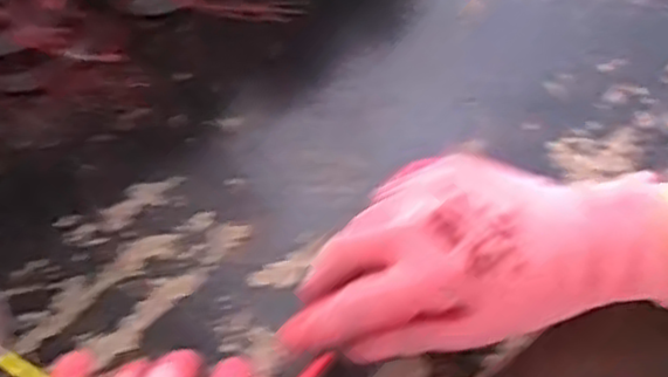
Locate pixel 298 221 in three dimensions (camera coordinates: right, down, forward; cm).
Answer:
(-1.9, 1.8, 44.7)

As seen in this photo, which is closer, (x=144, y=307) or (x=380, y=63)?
(x=144, y=307)

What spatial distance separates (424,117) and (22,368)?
248mm

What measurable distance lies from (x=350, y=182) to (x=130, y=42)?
0.15 meters

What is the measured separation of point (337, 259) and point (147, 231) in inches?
5.25

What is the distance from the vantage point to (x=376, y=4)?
513 mm

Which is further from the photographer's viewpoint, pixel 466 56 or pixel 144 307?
pixel 466 56

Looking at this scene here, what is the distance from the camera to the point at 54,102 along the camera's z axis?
0.48m

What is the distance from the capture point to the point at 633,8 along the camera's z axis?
500 mm

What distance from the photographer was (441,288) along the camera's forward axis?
1.122 ft

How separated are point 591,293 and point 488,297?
4.6 cm

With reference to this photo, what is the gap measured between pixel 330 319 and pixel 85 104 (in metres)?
0.21

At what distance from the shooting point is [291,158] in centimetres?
46.8

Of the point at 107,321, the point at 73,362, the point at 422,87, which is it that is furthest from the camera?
the point at 422,87

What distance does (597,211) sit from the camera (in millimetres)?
359

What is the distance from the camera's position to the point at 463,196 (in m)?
0.35

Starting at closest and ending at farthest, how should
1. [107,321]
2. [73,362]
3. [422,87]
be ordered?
1. [73,362]
2. [107,321]
3. [422,87]

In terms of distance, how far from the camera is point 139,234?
44.6cm

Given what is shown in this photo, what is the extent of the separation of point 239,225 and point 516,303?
158 mm

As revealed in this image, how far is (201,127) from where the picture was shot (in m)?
0.48

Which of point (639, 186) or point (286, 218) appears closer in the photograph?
point (639, 186)

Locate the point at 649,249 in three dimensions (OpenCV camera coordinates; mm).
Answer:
(129, 26, 361)

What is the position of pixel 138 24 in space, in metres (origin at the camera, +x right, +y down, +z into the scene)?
(-0.117, -0.098, 0.497)
